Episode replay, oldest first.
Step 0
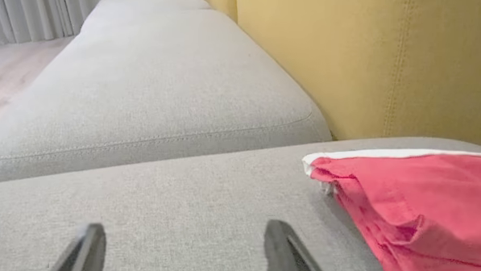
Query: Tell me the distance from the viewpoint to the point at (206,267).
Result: Depth: 9.6in.
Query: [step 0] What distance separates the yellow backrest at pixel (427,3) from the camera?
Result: Looks like 20.4in.
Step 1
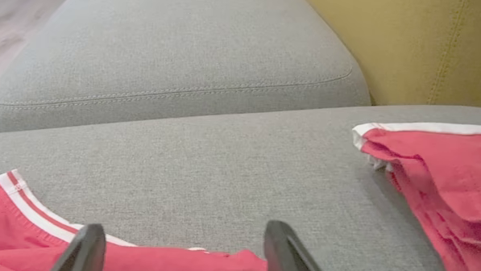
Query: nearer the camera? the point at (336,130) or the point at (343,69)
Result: the point at (336,130)
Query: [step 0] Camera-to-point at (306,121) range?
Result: 24.1in from the camera.
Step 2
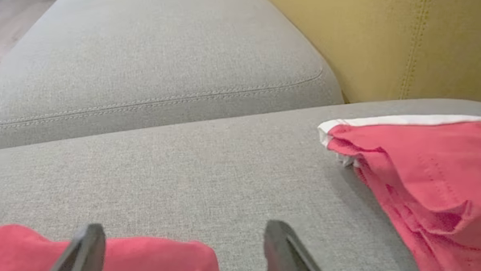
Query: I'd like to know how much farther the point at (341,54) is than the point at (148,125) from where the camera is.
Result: Just about 5.1in.
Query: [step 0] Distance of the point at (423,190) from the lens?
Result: Somewhere near 9.7in.
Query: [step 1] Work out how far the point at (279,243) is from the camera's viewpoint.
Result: Close to 3.8in.
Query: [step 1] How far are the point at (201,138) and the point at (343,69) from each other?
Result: I get 11.9in.
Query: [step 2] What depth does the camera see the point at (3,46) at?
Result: 79.8in, roughly.
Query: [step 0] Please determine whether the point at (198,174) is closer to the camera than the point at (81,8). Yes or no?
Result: Yes.
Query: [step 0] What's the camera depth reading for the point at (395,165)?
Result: 11.5in, roughly.
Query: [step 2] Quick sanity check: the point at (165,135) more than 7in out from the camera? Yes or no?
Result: Yes.
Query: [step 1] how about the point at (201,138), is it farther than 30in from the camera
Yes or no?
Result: No.
